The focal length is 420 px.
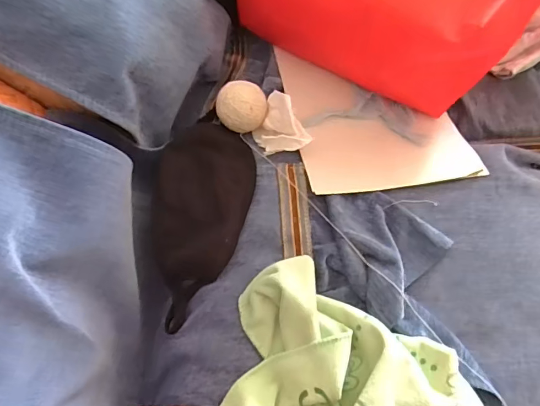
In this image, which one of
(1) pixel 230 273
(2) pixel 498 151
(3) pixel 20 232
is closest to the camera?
(3) pixel 20 232

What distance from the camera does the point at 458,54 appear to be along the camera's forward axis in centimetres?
40.3

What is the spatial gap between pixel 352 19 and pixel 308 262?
0.854ft

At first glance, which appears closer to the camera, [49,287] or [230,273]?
[49,287]

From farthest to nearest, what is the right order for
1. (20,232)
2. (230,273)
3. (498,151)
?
(498,151) > (230,273) > (20,232)

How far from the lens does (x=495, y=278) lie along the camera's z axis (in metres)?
0.41

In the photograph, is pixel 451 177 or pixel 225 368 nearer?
pixel 225 368

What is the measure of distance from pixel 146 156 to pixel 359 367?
0.32m

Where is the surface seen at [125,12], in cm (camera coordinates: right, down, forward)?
(-14.5, -19.2, 42.5)

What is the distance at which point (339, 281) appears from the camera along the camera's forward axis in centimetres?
39.8

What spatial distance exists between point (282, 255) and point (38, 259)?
214 millimetres

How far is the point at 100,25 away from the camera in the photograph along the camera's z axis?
1.353 feet

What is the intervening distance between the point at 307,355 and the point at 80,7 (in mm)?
386

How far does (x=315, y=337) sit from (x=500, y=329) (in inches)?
6.90

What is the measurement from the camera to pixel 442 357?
1.104ft

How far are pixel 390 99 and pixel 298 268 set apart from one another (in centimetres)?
24.6

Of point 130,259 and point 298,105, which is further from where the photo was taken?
point 298,105

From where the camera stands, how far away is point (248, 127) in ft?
1.55

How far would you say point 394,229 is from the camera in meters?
0.42

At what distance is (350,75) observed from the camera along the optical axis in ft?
1.66

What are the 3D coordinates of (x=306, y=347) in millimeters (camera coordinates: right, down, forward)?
(31, 122, 356)

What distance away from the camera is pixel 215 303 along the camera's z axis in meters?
0.40

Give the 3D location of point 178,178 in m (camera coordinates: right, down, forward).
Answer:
(-0.095, -0.026, 0.441)
